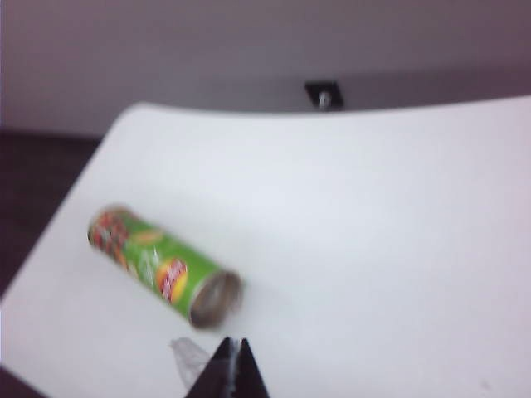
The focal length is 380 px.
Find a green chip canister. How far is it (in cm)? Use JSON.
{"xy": [202, 290], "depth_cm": 36.8}
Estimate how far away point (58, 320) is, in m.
0.502
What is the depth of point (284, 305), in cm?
38.9
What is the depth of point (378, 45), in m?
0.800
